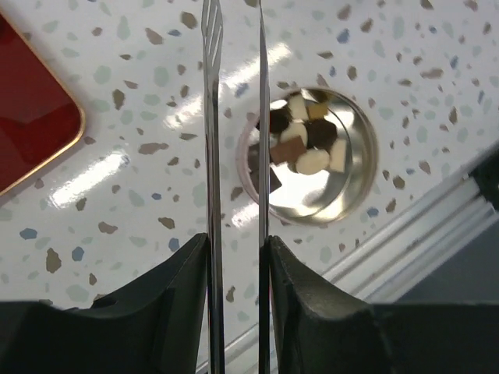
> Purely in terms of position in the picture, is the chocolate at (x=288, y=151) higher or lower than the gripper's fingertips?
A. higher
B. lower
A
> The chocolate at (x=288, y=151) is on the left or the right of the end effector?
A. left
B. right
B
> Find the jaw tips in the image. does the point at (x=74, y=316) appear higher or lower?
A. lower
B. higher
A
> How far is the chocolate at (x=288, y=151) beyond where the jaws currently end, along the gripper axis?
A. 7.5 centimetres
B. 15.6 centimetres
B
